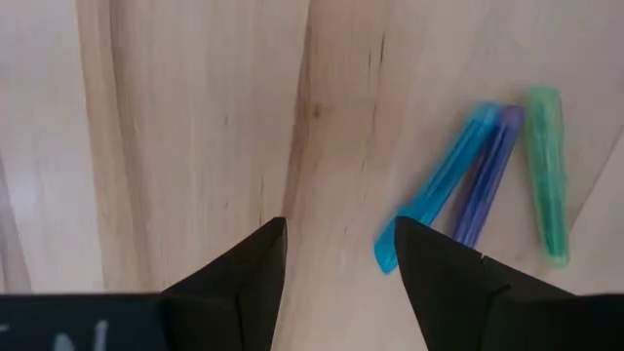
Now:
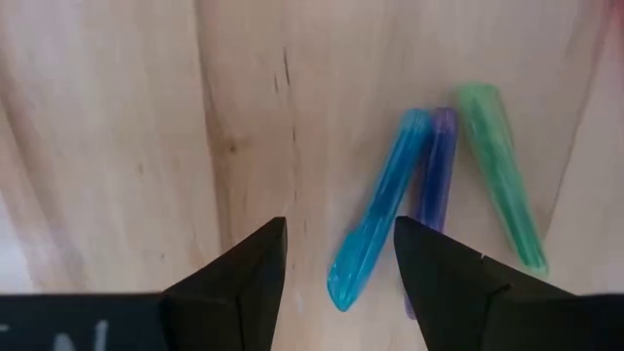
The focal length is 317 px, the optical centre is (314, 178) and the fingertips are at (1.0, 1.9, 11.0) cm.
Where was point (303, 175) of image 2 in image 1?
[374, 147]
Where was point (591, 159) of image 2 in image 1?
out of view
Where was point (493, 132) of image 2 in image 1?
[550, 132]
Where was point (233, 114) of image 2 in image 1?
[324, 82]
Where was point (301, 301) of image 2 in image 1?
[347, 260]
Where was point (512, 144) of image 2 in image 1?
[561, 145]
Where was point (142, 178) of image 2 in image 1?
[226, 130]
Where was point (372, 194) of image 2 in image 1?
[432, 173]
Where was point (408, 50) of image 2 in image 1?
[492, 49]
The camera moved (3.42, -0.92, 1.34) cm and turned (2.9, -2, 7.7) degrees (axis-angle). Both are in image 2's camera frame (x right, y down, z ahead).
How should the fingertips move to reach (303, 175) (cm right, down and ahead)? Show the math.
In image 1: (374, 147)
Lens distortion: small
Without the rotation = (374, 147) rotated by (-2.9, 2, -7.7) degrees = (382, 154)
Shift in x = 382 − 303 = 79 px
Pixels from centre = 382 − 314 = 68 px
Depth = (focal length × move right − pixels from centre × move ahead) ÷ shift = (317 × 3.42 − 68 × 1.34) ÷ 79 = (1084.14 − 91.12) ÷ 79 = 993.02 ÷ 79 = 12.6 cm
Right of the camera = (x − centre x) × depth ÷ focal length = (303 − 314) × 12.6 ÷ 317 = -0.4 cm
Down from the camera = (y − centre y) × depth ÷ focal length = (175 − 178) × 12.6 ÷ 317 = -0.1 cm
Offset = (right, down, depth) − fingertips = (-0.4, -0.1, 12.6) − (1.0, 1.9, 11.0) = (-1.4, -2.0, 1.6) cm
Between the fingers? no
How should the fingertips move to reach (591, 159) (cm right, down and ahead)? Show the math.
In image 1: out of view, so can't triangulate
Depth by eye ≈ 11.9 cm
Right of the camera ≈ 10.6 cm
Down from the camera ≈ -0.7 cm
Offset = (right, down, depth) − fingertips = (10.6, -0.7, 11.9) − (1.0, 1.9, 11.0) = (9.6, -2.6, 0.9) cm
Between the fingers? no
